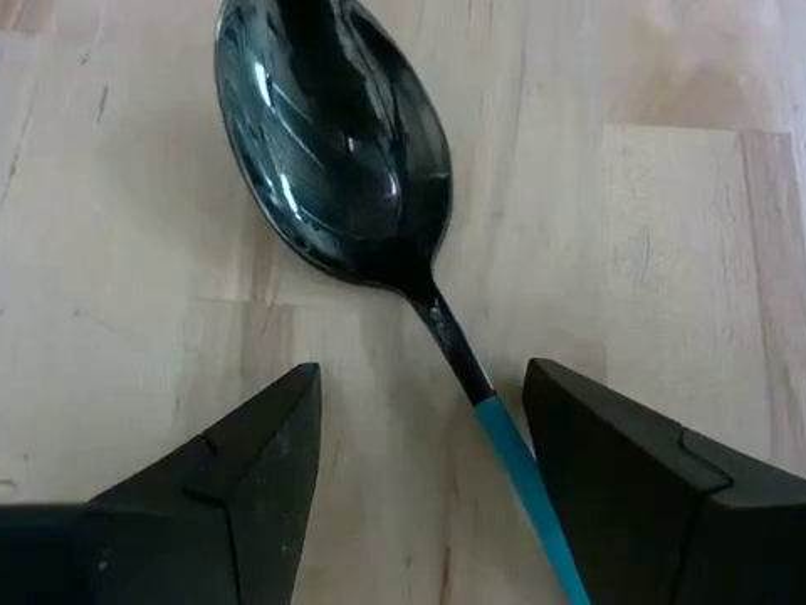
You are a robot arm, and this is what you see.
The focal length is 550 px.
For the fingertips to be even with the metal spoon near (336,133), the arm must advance 0.8 cm.
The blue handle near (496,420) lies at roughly 9.9 cm from the camera.
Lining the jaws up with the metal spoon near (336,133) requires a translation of 1.9 cm to the left and 4.9 cm up.
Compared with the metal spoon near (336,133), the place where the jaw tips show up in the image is lower.
